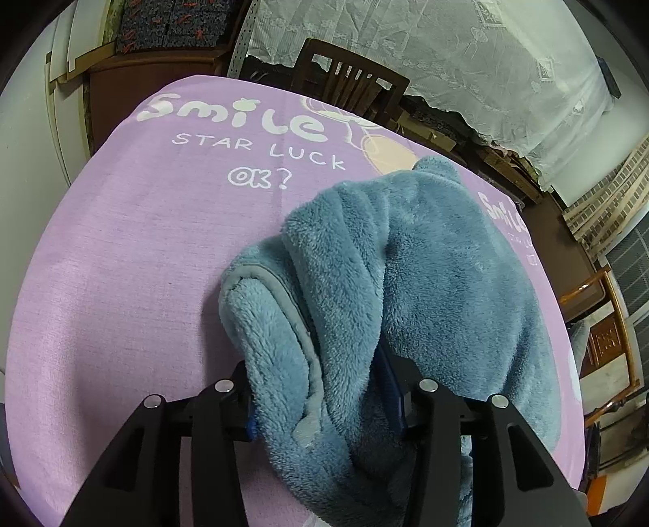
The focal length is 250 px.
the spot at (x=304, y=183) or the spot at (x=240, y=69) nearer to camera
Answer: The spot at (x=304, y=183).
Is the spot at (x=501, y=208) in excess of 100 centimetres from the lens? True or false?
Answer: False.
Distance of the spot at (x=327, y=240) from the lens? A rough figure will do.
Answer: 10 centimetres.
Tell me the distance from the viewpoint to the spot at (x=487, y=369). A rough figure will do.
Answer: 10 centimetres.
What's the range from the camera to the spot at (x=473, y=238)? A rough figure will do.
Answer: 13 centimetres.
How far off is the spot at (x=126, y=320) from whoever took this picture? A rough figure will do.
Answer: 11 centimetres.
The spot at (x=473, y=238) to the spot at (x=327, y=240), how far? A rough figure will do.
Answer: 9 centimetres.
